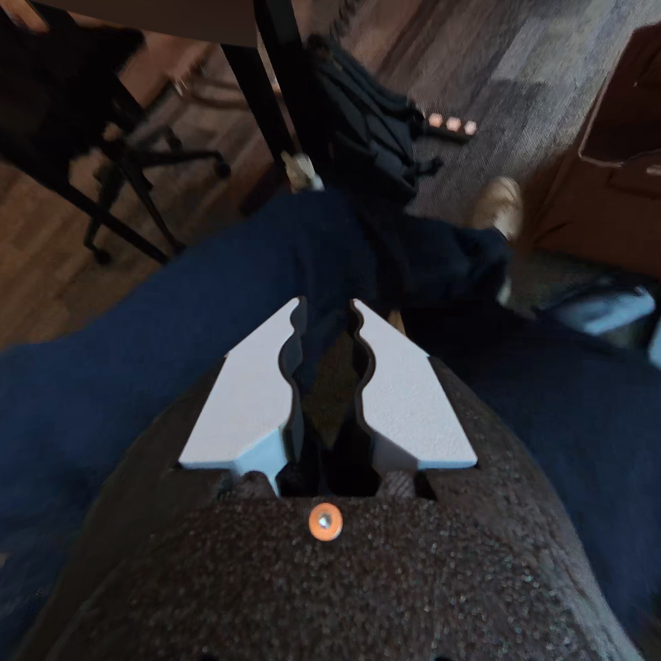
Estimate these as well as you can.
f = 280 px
(1) If I'm looking through this camera, how far away is the spot at (401,272)?
1: 34 millimetres
2: 62 millimetres
3: 207 millimetres
4: 113 millimetres
Solution: 3: 207 millimetres
(2) What is the depth value of the spot at (285,229)?
1: 90 millimetres
2: 430 millimetres
3: 940 millimetres
4: 196 millimetres
Solution: 4: 196 millimetres
(3) Estimate the distance from the camera to the spot at (251,233).
1: 282 millimetres
2: 192 millimetres
3: 412 millimetres
4: 132 millimetres
Solution: 2: 192 millimetres
(4) Tell me the distance between the spot at (401,272) and the spot at (324,365).
1: 1005 millimetres
2: 1693 millimetres
3: 2851 millimetres
4: 597 millimetres
Solution: 4: 597 millimetres
(5) Nearer to camera: the spot at (265,326), or the spot at (324,365)?
1: the spot at (324,365)
2: the spot at (265,326)
Solution: 2: the spot at (265,326)
(6) Find which of the spot at (16,217) and the spot at (632,296) lies farther from the camera.
1: the spot at (632,296)
2: the spot at (16,217)
Solution: 2: the spot at (16,217)
